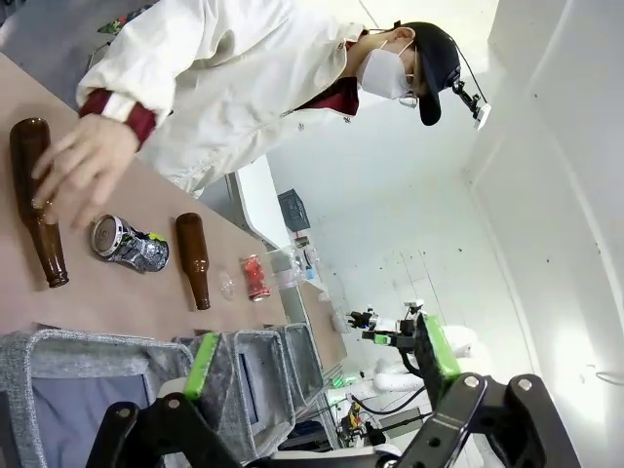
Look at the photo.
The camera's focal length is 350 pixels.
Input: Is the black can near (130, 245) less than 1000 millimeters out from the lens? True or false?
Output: True
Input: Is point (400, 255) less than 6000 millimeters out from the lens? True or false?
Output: True
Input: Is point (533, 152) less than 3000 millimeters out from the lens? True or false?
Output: True
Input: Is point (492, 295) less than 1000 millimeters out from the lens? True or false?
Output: False
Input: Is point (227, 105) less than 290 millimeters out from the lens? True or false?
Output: False
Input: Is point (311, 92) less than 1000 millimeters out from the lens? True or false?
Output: True
